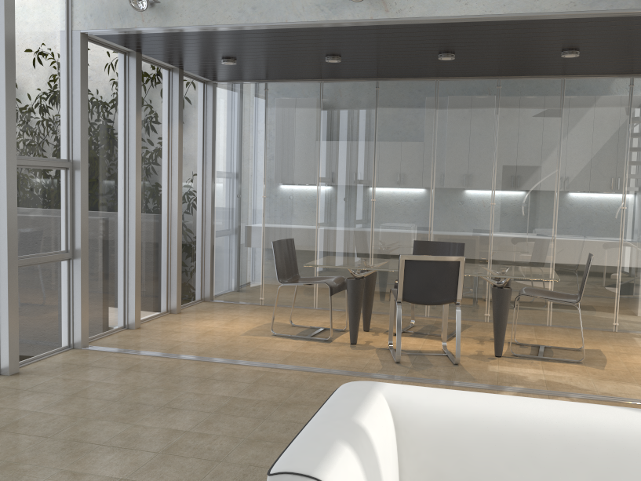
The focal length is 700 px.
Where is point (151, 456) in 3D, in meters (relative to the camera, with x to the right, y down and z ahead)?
(-0.90, 1.15, 3.68)

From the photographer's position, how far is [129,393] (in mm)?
4771

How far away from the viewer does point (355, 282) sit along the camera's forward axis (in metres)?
6.38

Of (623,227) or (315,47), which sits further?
(623,227)

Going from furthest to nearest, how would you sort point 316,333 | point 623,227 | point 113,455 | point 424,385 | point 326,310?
1. point 326,310
2. point 623,227
3. point 316,333
4. point 424,385
5. point 113,455

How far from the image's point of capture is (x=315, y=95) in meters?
8.16

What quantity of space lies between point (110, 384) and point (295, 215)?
3779 mm

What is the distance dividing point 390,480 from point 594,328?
589 cm

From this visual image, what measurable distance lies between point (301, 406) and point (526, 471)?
2438 millimetres

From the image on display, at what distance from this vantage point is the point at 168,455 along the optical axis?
370 centimetres

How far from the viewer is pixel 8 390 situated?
4.76 meters

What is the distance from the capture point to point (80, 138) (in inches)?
231

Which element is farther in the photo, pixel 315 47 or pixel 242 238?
pixel 242 238

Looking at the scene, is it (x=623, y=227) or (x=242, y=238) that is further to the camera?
(x=242, y=238)

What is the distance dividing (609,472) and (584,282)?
394cm

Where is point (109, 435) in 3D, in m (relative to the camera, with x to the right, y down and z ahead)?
(-1.21, 1.12, 3.97)

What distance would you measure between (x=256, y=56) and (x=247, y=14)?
4.31ft

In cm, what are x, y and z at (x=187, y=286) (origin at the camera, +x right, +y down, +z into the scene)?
(-159, 55, 824)

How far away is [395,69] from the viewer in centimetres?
727

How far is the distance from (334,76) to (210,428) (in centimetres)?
481

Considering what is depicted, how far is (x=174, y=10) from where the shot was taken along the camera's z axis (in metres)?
5.56

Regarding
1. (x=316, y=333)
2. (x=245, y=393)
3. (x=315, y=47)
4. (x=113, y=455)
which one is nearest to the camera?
(x=113, y=455)

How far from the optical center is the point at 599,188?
24.3 ft
